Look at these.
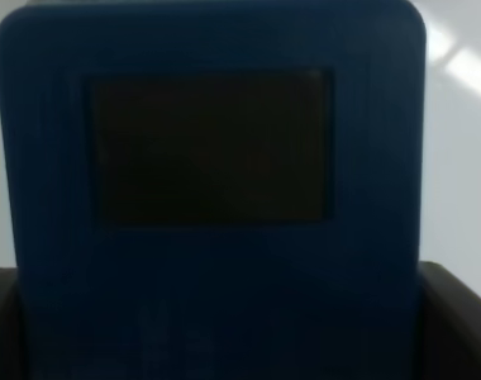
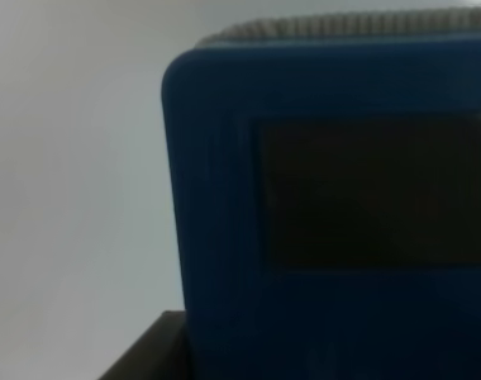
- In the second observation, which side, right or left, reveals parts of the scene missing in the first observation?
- left
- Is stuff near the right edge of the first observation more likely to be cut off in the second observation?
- yes
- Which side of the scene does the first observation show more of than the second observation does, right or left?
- right
